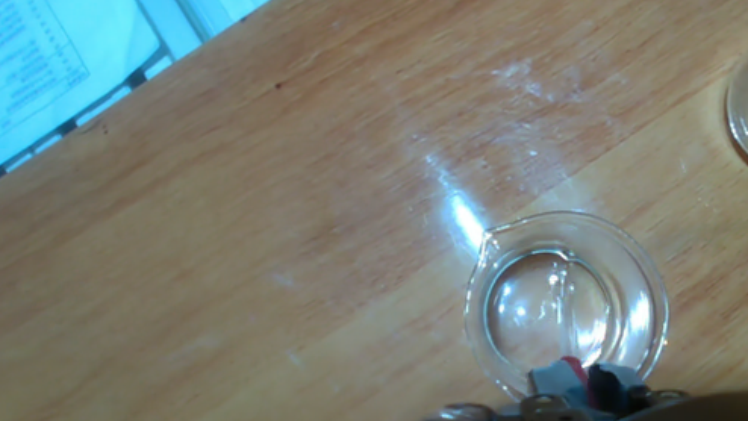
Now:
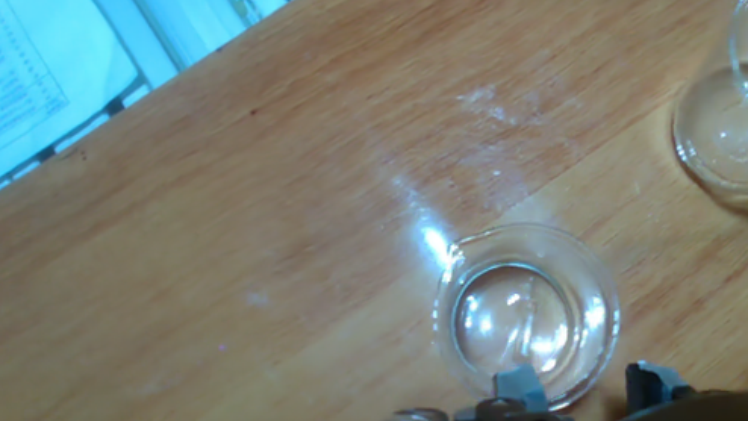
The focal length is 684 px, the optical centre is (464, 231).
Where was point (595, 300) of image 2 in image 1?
[639, 291]
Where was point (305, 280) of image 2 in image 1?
[331, 263]
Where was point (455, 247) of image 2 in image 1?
[488, 235]
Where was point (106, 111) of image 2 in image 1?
[128, 83]
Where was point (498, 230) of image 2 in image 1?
[535, 219]
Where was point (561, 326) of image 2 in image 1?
[601, 316]
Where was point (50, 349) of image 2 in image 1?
[72, 328]
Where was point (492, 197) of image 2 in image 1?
[529, 179]
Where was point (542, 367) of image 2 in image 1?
[583, 358]
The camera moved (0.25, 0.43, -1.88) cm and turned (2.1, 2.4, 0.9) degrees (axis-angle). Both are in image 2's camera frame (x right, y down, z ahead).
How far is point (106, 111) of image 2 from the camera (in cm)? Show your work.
Match in image 1: (128, 83)
Lens distortion: small
Corrected for the turn = (128, 83) rotated by (-2.1, -2.4, -0.9) degrees = (92, 112)
Shift in x = 92 - 106 = -14 px
Pixels from centre = 92 - 464 = -372 px
Depth = (focal length * move right - pixels from centre * move ahead) / shift = (684 * 0.25 - (-372) * (-1.88)) / (-14) = (171 - 699.36) / (-14) = -528.36 / (-14) = 37.7 cm
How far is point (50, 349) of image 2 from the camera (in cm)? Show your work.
Match in image 1: (72, 328)
Lens distortion: small
Corrected for the turn = (72, 328) rotated by (-2.1, -2.4, -0.9) degrees = (32, 363)
Shift in x = 32 - 50 = -18 px
Pixels from centre = 32 - 464 = -432 px
Depth = (focal length * move right - pixels from centre * move ahead) / shift = (684 * 0.25 - (-432) * (-1.88)) / (-18) = (171 - 812.16) / (-18) = -641.16 / (-18) = 35.6 cm
